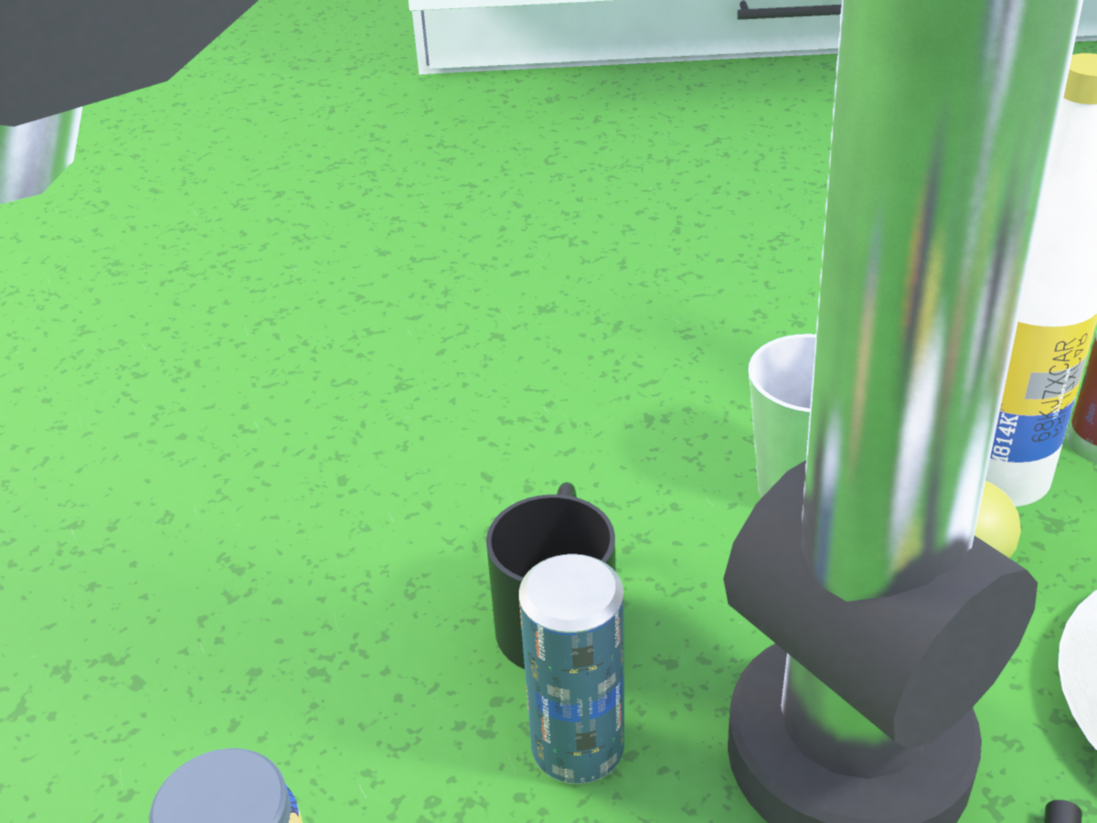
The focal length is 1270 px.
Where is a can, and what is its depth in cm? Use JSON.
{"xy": [574, 667], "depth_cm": 63.9}
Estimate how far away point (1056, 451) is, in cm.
84.6
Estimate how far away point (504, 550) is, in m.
0.780
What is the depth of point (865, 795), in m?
0.652
